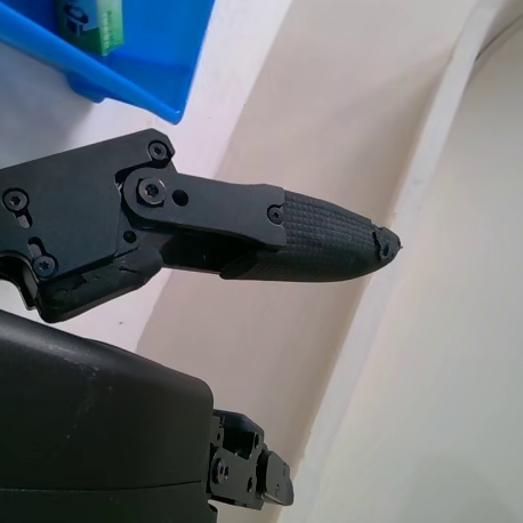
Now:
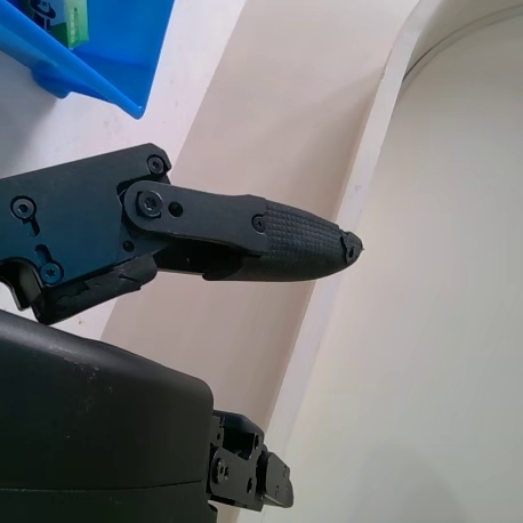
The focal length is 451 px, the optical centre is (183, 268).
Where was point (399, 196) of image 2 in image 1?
[466, 191]
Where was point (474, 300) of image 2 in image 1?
out of view
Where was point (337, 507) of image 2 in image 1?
[389, 521]
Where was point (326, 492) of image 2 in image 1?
[376, 504]
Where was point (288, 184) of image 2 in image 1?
[341, 179]
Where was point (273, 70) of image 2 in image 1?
[327, 57]
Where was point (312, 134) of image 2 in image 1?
[369, 125]
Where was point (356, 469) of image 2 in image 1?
[411, 483]
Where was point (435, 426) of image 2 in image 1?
[502, 442]
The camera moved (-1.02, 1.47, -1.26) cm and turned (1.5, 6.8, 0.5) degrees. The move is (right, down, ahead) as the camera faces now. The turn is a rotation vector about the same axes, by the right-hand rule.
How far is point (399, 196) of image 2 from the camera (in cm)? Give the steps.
Match in image 1: (466, 191)
Lens distortion: small
Corrected for the turn = (466, 191) rotated by (-1.5, -6.8, -0.5) degrees = (395, 205)
Parallax in y = 205 - 196 = 9 px, too small to triangulate
Depth by eye: about 68.5 cm
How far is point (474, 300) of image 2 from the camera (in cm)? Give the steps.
Match in image 1: out of view, so can't triangulate
Depth by eye: about 62.5 cm
